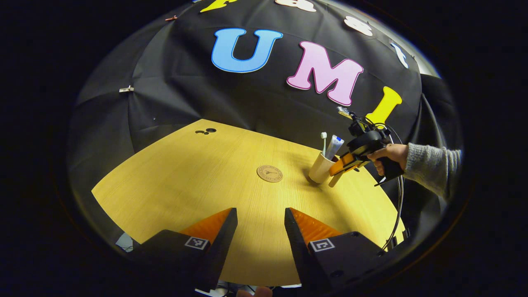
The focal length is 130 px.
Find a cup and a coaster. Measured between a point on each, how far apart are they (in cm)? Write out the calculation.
Cup: pixel (321, 167), depth ~ 39.9 cm
Coaster: pixel (269, 173), depth ~ 43.7 cm
Offset in the image plane ~ 17.1 cm
Depth offset = 43.7 - 39.9 = 3.8 cm
Total distance = sqrt(offset in the image plane**2 + depth offset**2) = sqrt(17.1**2 + 3.8**2) = 17.5 cm
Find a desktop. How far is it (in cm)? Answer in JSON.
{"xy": [198, 181], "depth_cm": 31.3}
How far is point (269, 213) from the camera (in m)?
0.28
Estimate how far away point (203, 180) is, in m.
0.33
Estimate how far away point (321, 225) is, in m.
0.10
